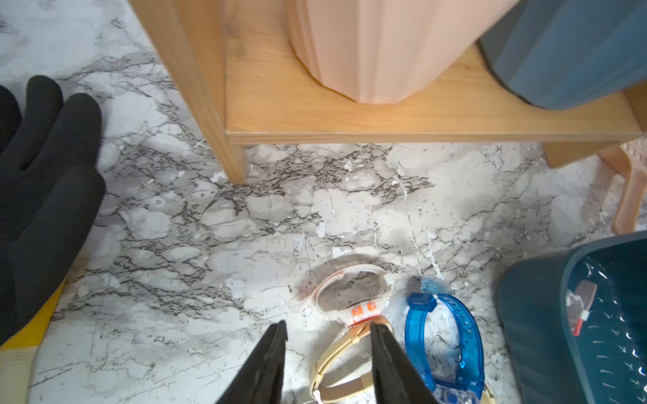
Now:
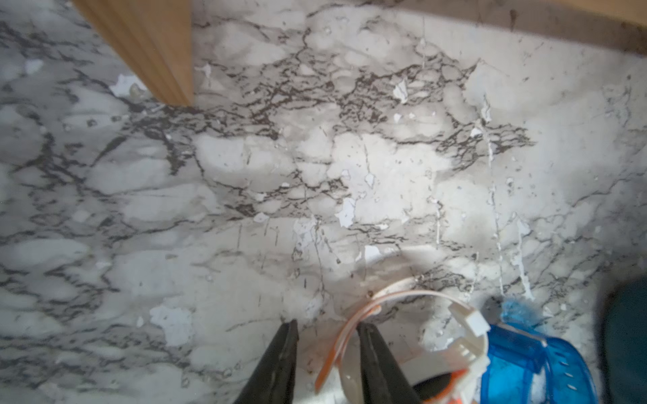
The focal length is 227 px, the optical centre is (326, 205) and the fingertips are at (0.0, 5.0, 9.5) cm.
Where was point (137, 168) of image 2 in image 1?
[221, 213]
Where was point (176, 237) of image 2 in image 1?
[237, 245]
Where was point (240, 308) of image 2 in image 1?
[267, 280]
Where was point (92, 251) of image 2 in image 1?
[201, 252]
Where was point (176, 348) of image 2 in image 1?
[237, 299]
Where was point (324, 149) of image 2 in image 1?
[308, 198]
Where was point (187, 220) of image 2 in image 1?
[242, 236]
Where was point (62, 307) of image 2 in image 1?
[188, 278]
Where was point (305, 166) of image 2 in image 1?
[298, 207]
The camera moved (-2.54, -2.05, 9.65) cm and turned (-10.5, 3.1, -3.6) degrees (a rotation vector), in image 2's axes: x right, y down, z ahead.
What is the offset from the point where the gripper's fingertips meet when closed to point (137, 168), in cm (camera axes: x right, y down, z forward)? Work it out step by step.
Same point in image 1: (221, 213)
Lens distortion: small
Without the rotation = (221, 213) rotated by (10.5, -3.1, 3.6) degrees = (205, 163)
Parallax in x = 205 - 137 = 68 px
Pixels from centre = 205 - 326 = -121 px
Depth = (focal length × move right - pixels from centre × move ahead) / parallax = (227 × (-2.54) - (-121) × 9.65) / 68 = (-576.58 - (-1167.65)) / 68 = 591.07 / 68 = 8.7 cm
Right of the camera = (x - centre x) × depth / focal length = (137 - 326) × 8.7 / 227 = -7.2 cm
Down from the camera = (y - centre y) × depth / focal length = (168 - 205) × 8.7 / 227 = -1.4 cm
Offset = (right, down, depth) - fingertips = (-7.2, -1.4, 8.7) - (0.0, 5.0, 9.5) = (-7.2, -6.4, -0.8) cm
Would closing now pinch that exact spot? no
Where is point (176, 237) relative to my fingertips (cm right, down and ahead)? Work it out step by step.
Same point in image 1: (237, 245)
Lens distortion: small
Without the rotation = (237, 245) rotated by (10.5, -3.1, 3.6) degrees = (223, 197)
Parallax in x = 223 - 176 = 47 px
Pixels from centre = 223 - 326 = -103 px
Depth = (focal length × move right - pixels from centre × move ahead) / parallax = (227 × (-2.54) - (-103) × 9.65) / 47 = (-576.58 - (-993.95)) / 47 = 417.37 / 47 = 8.9 cm
Right of the camera = (x - centre x) × depth / focal length = (176 - 326) × 8.9 / 227 = -5.9 cm
Down from the camera = (y - centre y) × depth / focal length = (237 - 205) × 8.9 / 227 = 1.3 cm
Offset = (right, down, depth) - fingertips = (-5.9, 1.3, 8.9) - (0.0, 5.0, 9.5) = (-5.9, -3.7, -0.6) cm
Would closing now pinch that exact spot? no
